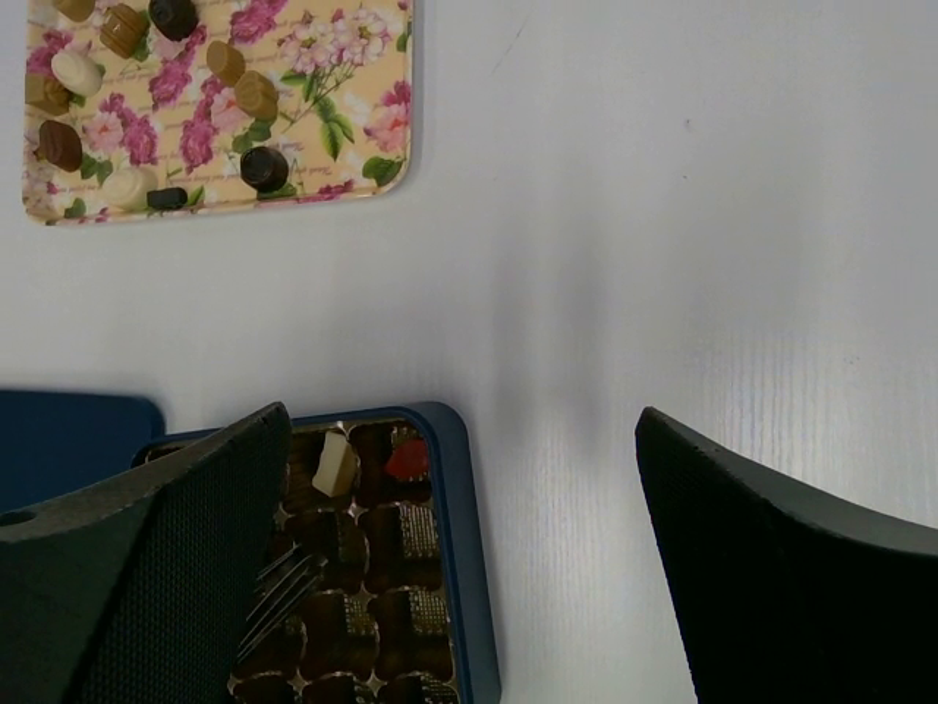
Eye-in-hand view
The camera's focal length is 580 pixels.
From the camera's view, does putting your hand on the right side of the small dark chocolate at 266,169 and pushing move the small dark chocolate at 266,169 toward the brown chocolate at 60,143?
Yes
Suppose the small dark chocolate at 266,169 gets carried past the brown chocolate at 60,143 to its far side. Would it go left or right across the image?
Left
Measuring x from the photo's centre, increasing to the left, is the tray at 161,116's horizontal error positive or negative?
Positive
